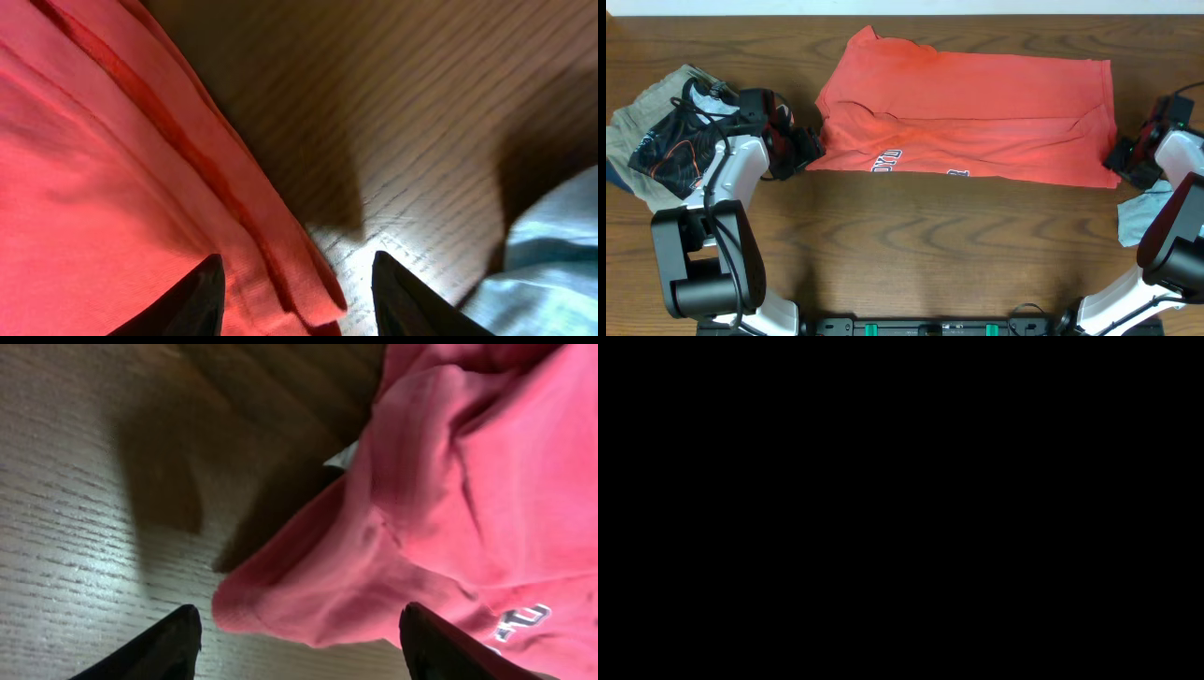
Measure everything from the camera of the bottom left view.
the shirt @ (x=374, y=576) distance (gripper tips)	0.06m
